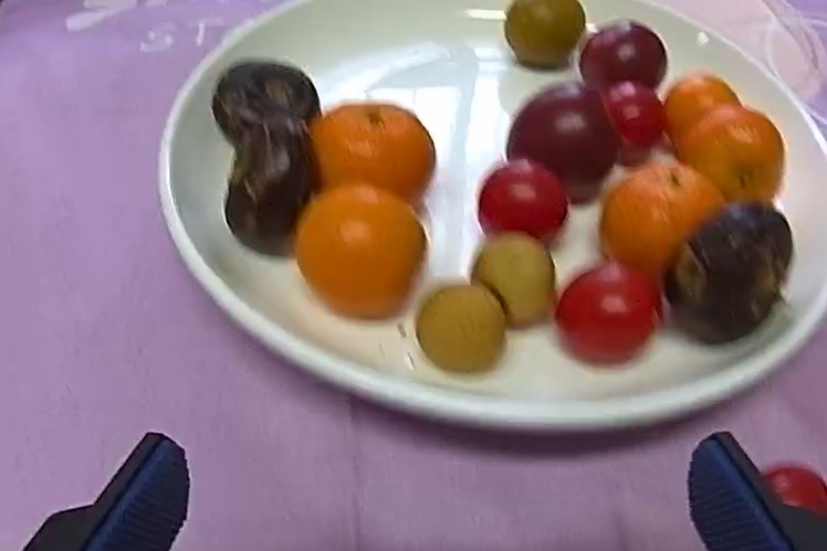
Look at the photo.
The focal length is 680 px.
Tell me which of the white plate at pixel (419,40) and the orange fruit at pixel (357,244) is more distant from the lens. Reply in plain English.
The white plate is further.
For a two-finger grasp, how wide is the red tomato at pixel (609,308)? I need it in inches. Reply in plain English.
My estimate is 1.1in.
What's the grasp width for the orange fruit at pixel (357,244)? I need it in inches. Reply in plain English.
Probably around 1.5in.
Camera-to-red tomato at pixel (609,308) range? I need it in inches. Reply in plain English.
I'd estimate 7.4in.
